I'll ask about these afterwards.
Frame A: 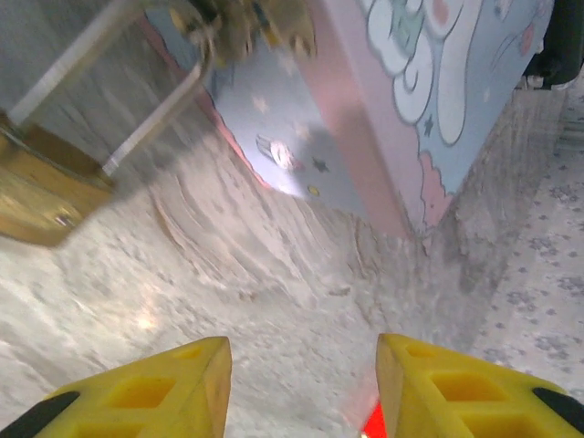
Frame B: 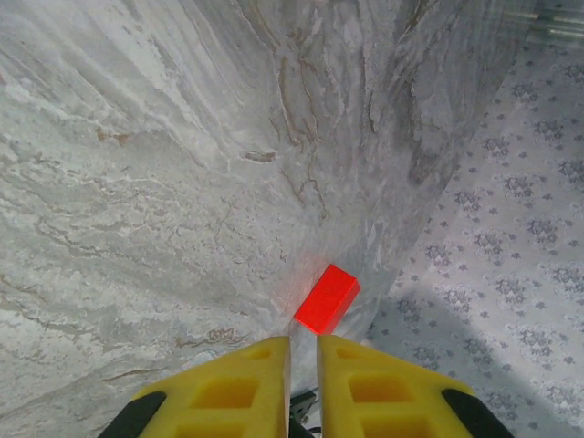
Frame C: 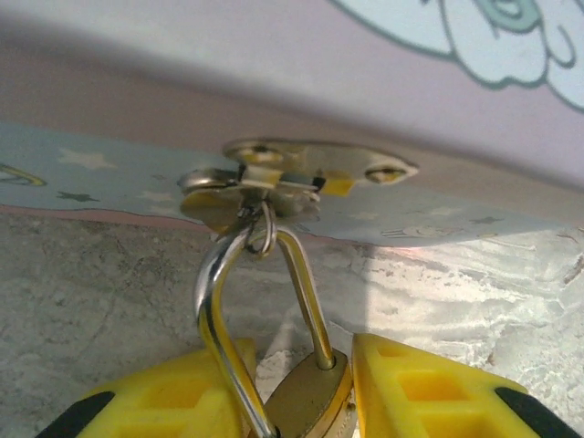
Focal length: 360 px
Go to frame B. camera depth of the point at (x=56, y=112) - 11 cm.
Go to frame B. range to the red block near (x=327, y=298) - 32 cm.
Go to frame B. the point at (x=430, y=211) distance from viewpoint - 59 cm.
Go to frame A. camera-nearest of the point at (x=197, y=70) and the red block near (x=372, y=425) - The point at (x=197, y=70).
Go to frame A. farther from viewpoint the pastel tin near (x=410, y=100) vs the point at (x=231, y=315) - The point at (x=231, y=315).
